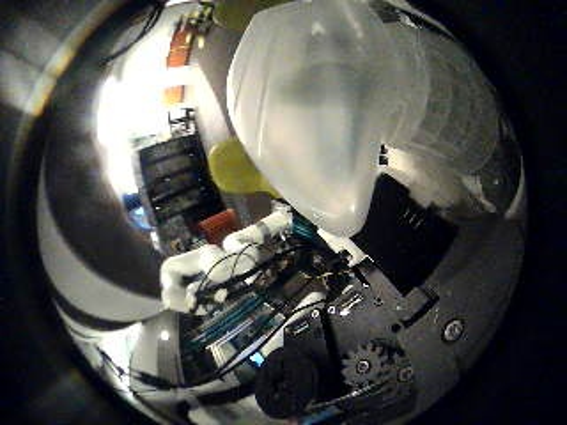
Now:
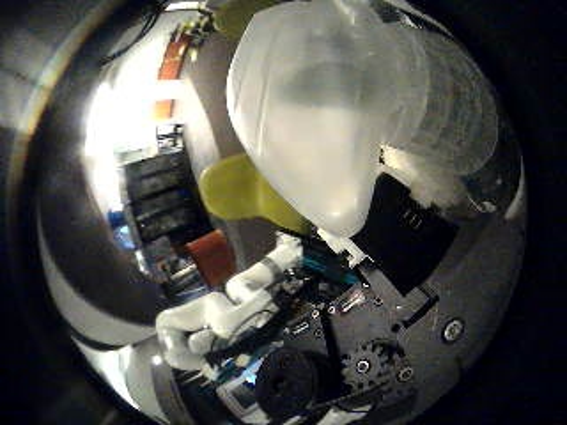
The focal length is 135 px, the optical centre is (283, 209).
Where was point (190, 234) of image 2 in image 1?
[203, 213]
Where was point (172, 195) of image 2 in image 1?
[186, 177]
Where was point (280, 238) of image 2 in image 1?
[274, 206]
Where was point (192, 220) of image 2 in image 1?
[205, 200]
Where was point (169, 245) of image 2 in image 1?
[183, 223]
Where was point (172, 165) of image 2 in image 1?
[185, 148]
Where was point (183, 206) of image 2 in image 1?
[196, 186]
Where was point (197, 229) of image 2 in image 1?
[210, 208]
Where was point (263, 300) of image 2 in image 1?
[249, 251]
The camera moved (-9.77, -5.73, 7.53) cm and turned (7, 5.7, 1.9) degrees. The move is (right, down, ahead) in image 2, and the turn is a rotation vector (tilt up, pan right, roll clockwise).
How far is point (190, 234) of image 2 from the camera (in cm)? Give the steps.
Match in image 1: (203, 213)
Lens distortion: too large to triangulate
Depth ≈ 292.9 cm
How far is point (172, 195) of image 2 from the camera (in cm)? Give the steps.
Match in image 1: (186, 177)
Lens distortion: too large to triangulate
Depth ≈ 258.2 cm
